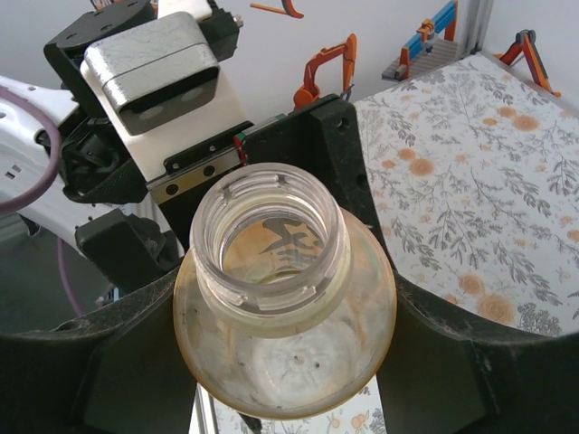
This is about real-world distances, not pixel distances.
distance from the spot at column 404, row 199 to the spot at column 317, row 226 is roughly 51.4 centimeters
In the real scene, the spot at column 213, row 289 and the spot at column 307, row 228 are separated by 3.3 centimeters, point to point.
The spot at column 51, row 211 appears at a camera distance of 39.9 centimeters.
